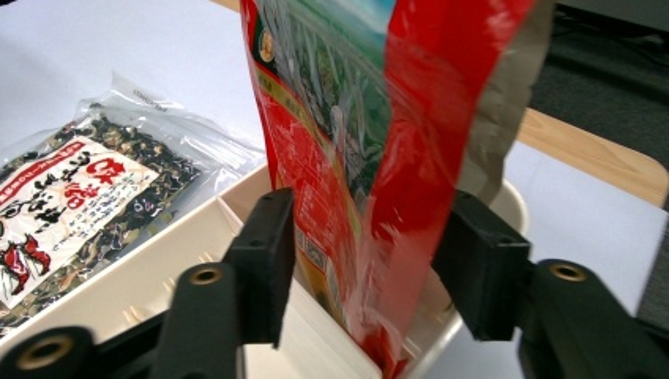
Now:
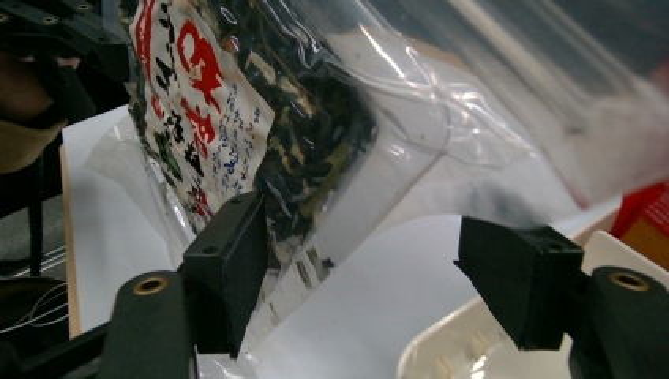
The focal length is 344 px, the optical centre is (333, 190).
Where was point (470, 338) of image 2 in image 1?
[120, 313]
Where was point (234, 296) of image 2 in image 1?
on the gripper
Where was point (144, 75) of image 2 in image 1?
moved
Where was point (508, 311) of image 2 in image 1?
on the gripper
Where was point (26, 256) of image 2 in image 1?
out of view
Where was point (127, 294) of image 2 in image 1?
on the gripper
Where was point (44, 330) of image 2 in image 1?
out of view
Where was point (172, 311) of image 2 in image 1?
on the gripper
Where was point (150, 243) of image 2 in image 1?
out of view
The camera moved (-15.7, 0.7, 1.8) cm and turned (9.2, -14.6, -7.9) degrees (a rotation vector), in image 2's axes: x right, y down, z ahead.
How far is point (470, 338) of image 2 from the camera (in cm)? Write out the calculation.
In image 1: (120, 313)
Lens distortion: small
With the camera's turn undone = (120, 313) rotated by (-9.2, 14.6, 7.9) degrees = (201, 336)
Parallax in x = 201 - 470 = -269 px
Pixels from centre = 201 - 333 = -132 px
Depth = (focal length * move right - pixels from centre * move ahead) / parallax = (344 * (-15.7) - (-132) * 1.8) / (-269) = (-5400.8 - (-237.6)) / (-269) = -5163.2 / (-269) = 19.2 cm
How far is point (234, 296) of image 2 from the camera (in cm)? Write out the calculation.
In image 1: it moves with the camera, so can't triangulate
Depth by eye: about 7.1 cm
